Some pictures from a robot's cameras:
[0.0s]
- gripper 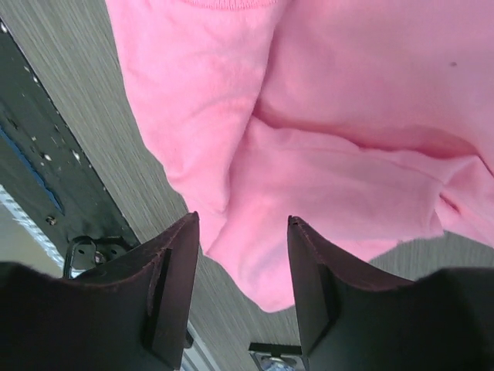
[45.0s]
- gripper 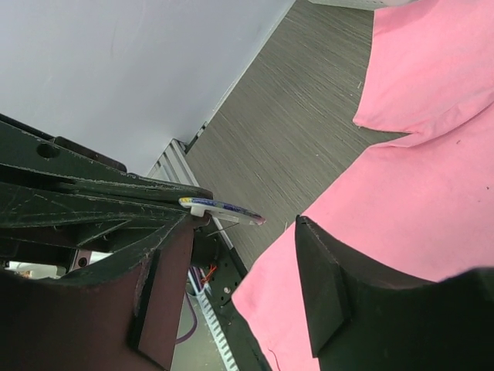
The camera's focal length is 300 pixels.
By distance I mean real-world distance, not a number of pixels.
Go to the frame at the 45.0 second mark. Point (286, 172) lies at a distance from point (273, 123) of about 9.9 cm.
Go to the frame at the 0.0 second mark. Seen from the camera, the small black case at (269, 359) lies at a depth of 35.9 cm.
